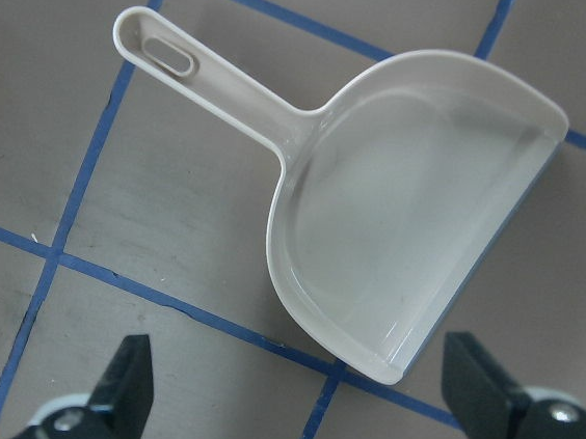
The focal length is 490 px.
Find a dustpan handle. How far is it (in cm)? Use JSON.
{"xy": [204, 76], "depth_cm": 32.0}
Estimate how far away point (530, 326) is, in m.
0.37
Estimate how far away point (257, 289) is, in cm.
37.8
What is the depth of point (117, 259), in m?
0.38
